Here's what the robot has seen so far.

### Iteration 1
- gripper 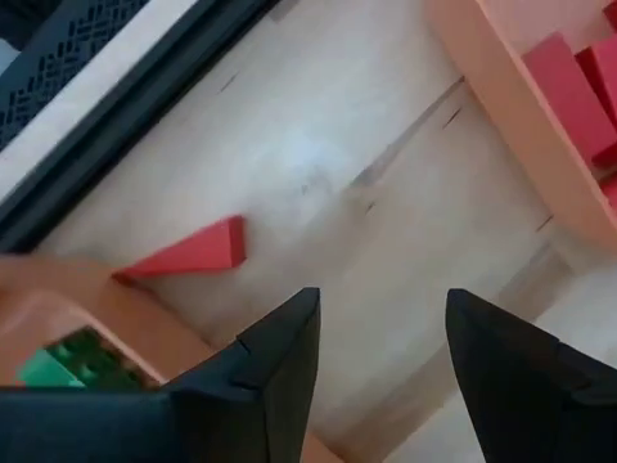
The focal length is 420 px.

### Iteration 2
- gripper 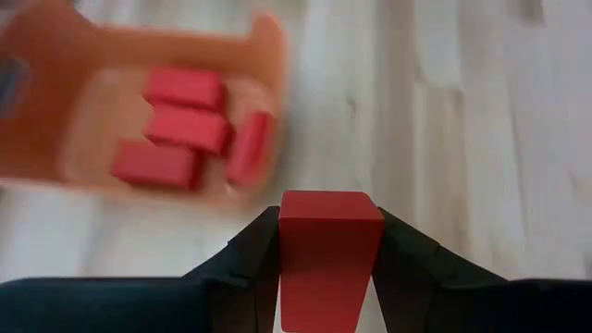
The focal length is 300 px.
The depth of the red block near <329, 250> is 9 cm.
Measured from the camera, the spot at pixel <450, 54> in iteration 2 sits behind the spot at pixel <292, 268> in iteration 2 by 19 cm.
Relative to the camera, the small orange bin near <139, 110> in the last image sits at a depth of 26 cm.
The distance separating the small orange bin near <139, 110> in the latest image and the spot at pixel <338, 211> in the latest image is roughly 24 cm.
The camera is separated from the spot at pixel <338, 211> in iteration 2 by 9 cm.
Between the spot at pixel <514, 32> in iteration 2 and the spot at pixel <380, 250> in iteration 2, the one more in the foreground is the spot at pixel <380, 250> in iteration 2.
